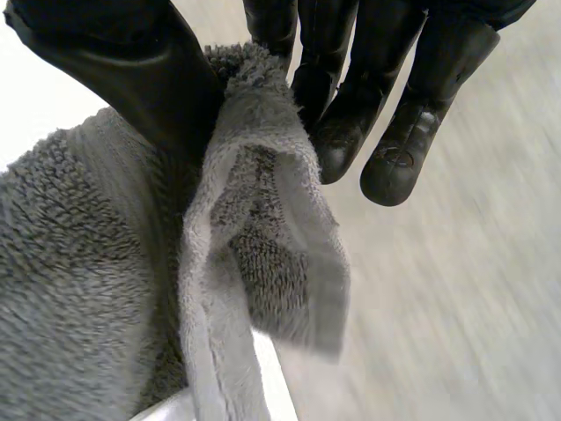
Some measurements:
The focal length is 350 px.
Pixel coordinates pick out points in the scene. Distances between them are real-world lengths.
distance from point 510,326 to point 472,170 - 23.5 cm
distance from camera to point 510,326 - 50.3 cm
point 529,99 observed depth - 51.7 cm
